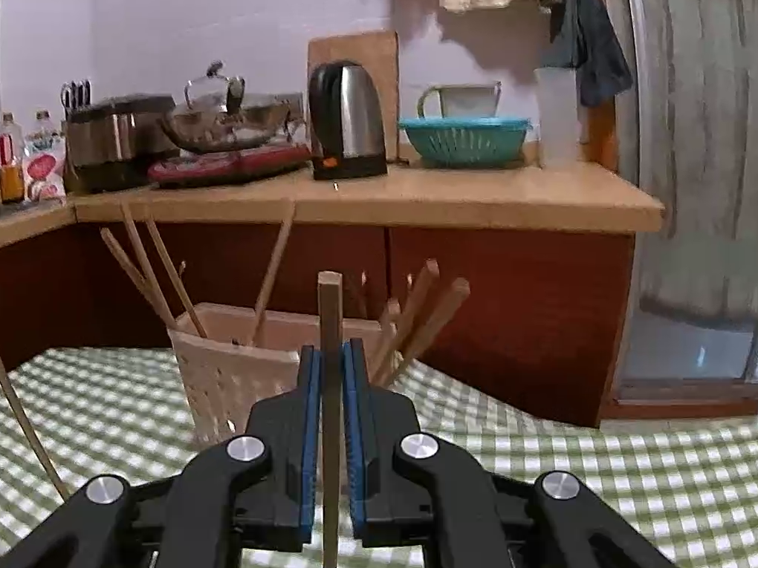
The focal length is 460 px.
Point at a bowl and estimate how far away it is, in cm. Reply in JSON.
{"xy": [464, 142], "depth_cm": 86.8}
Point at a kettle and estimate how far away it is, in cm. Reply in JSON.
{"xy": [349, 131], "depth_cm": 82.6}
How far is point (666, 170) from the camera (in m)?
1.15
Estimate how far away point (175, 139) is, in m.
1.01
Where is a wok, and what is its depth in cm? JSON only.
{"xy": [230, 124], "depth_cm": 94.3}
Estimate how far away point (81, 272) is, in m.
0.96
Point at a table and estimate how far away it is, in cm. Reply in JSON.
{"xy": [624, 488], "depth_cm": 29.5}
